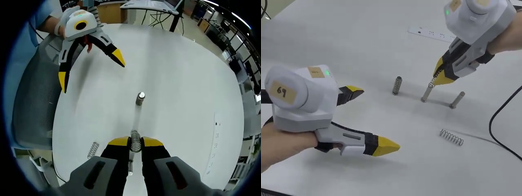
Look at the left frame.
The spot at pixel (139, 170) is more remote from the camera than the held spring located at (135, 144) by six centimetres.
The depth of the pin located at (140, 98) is sixteen centimetres.
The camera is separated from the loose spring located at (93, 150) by seventeen centimetres.
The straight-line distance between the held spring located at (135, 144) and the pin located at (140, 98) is nine centimetres.
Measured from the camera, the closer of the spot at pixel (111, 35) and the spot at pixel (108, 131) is the spot at pixel (108, 131).
